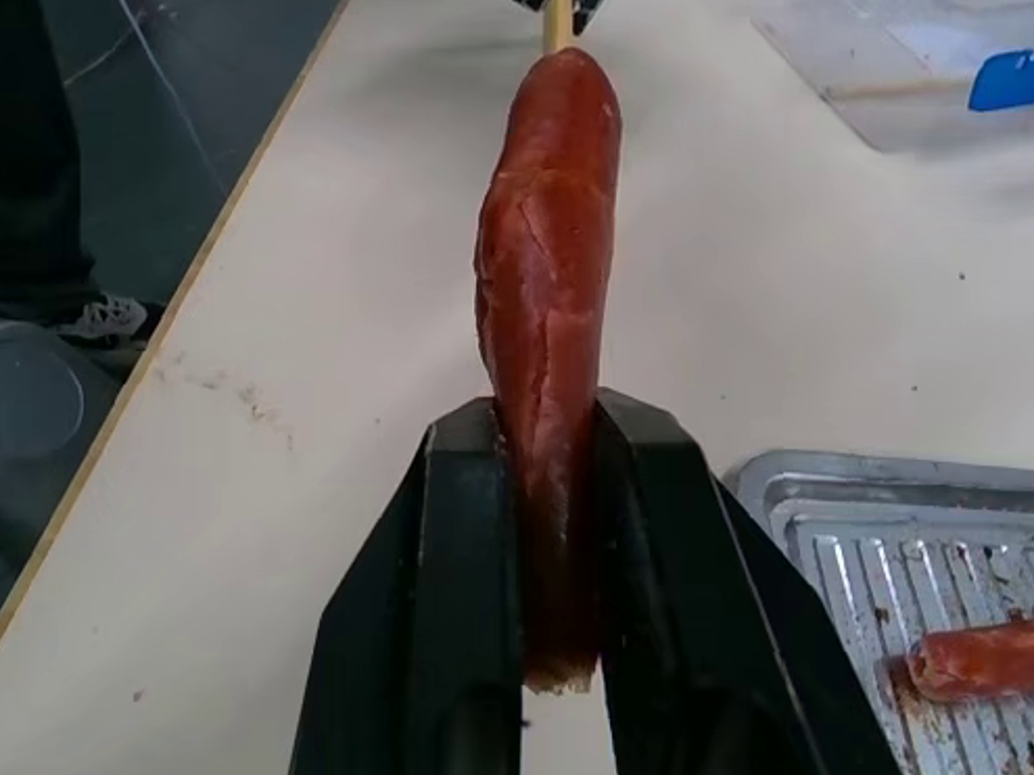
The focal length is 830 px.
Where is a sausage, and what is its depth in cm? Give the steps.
Location: (550, 329)
Edges: (485, 364), (597, 369)
Apparent size = sqrt((597 - 485)^2 + (369 - 364)^2) = 112 px
Actual size ≈ 1.2 cm
Depth = focal length * actual size / apparent size = 830 * 1.2 / 112 = 8.9 cm
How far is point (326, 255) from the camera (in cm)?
27.6
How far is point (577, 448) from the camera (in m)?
0.08
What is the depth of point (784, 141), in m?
0.34
